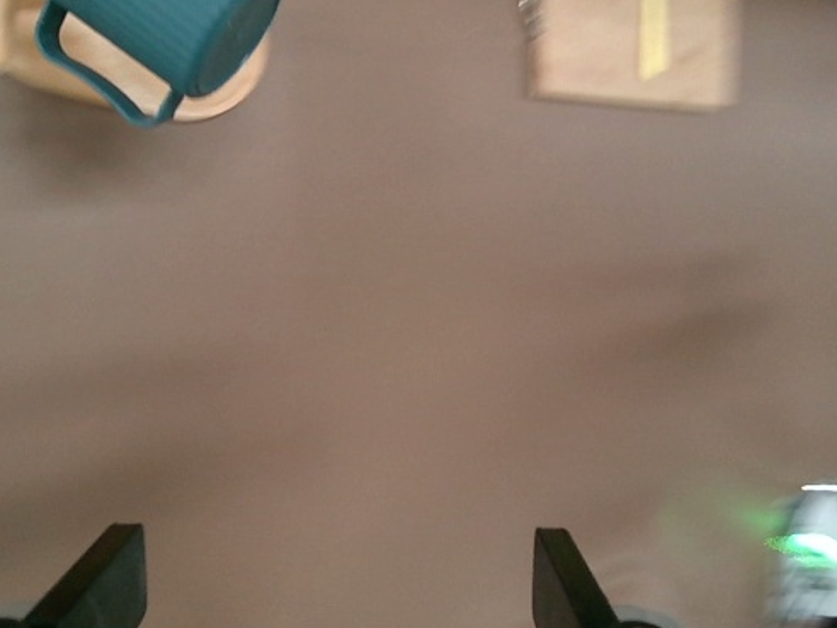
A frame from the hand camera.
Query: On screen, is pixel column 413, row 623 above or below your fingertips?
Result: below
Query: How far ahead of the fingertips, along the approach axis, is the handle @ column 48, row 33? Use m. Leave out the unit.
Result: 0.177
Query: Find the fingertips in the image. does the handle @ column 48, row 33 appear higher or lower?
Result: higher
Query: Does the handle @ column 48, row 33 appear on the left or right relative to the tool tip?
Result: left
